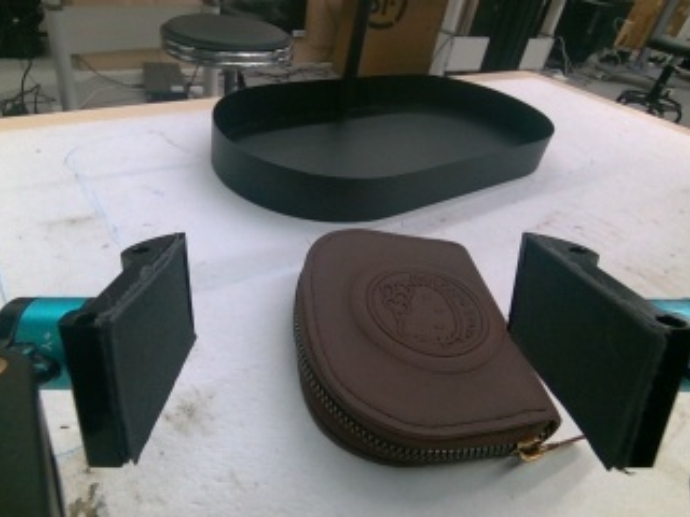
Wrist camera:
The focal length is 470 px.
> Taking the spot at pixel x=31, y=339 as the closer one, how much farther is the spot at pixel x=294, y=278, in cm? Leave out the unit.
15.9
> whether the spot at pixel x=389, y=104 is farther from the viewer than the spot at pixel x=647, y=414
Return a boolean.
True
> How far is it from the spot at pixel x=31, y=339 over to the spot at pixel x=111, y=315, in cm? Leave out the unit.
1.8
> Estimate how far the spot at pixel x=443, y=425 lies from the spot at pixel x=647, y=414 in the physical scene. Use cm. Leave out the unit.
8.3
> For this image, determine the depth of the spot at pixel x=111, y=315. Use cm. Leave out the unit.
6.7
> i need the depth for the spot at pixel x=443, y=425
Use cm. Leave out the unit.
14.9
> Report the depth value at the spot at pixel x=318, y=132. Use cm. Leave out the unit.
37.8
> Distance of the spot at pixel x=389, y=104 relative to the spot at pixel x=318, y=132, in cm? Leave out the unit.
10.5
